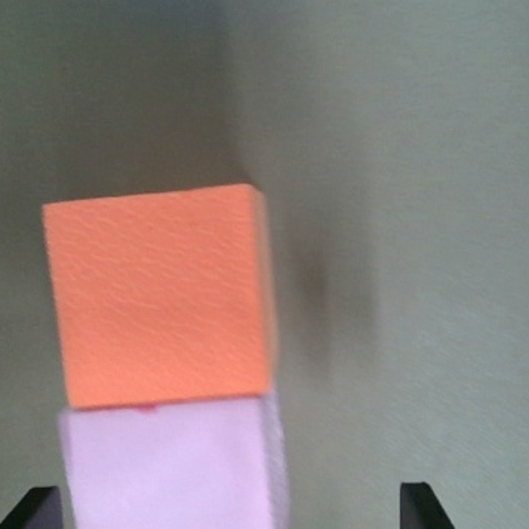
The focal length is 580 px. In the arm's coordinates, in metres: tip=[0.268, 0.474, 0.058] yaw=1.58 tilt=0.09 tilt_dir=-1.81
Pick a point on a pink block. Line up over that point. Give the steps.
Pink block: pixel (172, 495)
Going straight down, the gripper lands at: (234, 485)
Gap right in the picture ≈ -0.018 m
Gap up in the picture ≈ -0.003 m
Picture right, in the arm's axes = (cos(yaw), sin(yaw)) = (cos(1.58), sin(1.58)) = (-0.009, 1.000)
Picture up, in the arm's axes = (-sin(yaw), cos(yaw)) = (-1.000, -0.009)
Move = gap right × picture right + gap up × picture up = -0.018 × (-0.009, 1.000) + (-0.003) × (-1.000, -0.009) = (0.003, -0.018) m
New position = tip + move = (0.268, 0.474) + (0.003, -0.018) = (0.271, 0.456) m
Distance to move = √(0.003² + (-0.018)²) = 0.018 m
Already lined up (within 0.02 m)? 0.018 < 0.02, so yes
